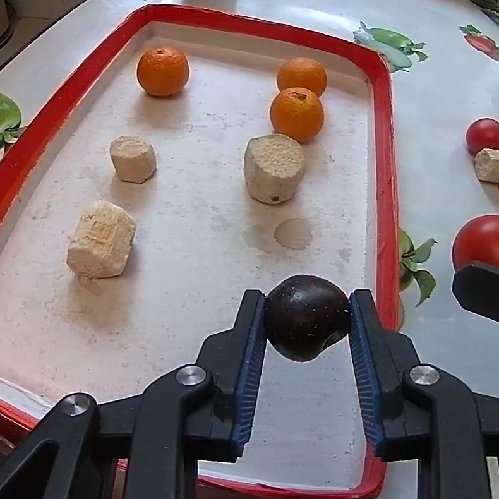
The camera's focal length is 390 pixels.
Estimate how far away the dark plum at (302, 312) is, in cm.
12.2
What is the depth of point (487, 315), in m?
0.123
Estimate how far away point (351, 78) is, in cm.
31.1
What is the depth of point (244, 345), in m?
0.092
